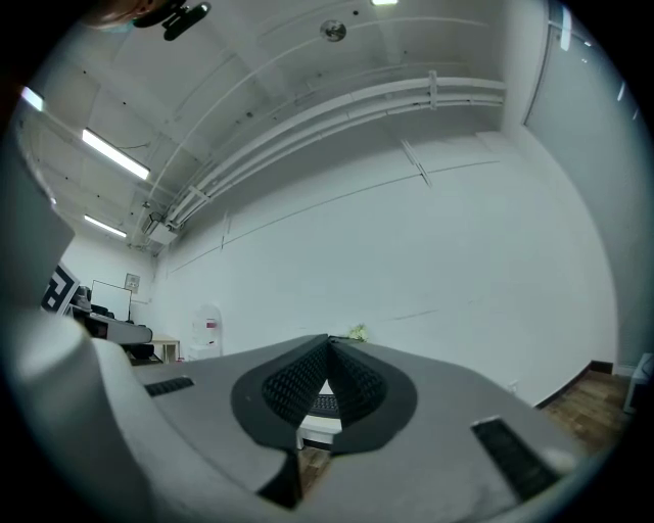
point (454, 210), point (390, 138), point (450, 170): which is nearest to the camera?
point (454, 210)

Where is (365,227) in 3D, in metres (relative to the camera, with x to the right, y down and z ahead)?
(0.310, -0.258, 1.236)

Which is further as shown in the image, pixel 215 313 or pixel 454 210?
pixel 215 313

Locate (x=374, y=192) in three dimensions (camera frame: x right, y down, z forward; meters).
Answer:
(0.427, -0.602, 1.310)

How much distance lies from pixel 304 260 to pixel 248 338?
0.96 meters

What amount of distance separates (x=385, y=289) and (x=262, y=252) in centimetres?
129.0

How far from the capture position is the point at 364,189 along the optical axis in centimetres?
136.5

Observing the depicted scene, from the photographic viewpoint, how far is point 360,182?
140.8 cm

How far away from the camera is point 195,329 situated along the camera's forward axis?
138.0cm

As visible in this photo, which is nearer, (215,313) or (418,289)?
(418,289)

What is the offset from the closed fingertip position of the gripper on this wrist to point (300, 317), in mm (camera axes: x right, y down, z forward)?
(-209, 424, 1092)

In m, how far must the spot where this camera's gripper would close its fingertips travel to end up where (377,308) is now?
1.01

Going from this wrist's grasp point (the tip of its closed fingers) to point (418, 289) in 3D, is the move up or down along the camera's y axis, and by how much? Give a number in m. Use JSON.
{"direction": "down", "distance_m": 0.157}

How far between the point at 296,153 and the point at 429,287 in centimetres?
239.3

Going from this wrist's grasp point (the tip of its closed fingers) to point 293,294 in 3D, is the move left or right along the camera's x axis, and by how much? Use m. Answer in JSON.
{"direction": "left", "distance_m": 0.283}

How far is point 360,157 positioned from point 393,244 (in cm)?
111.6

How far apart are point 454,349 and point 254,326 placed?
1.63 m

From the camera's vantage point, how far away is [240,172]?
159.9cm

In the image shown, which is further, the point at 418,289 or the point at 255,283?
the point at 255,283

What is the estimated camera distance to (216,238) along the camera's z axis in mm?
2152

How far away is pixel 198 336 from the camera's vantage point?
1.35 metres

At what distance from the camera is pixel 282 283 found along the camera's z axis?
137.1cm

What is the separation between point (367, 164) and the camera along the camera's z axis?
145.5 centimetres

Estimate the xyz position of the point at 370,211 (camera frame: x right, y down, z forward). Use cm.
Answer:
(36.6, -39.9, 126.4)

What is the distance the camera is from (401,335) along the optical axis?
893mm

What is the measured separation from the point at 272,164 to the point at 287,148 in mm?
948

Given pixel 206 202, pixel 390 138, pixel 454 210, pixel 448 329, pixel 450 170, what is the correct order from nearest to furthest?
1. pixel 448 329
2. pixel 454 210
3. pixel 450 170
4. pixel 390 138
5. pixel 206 202
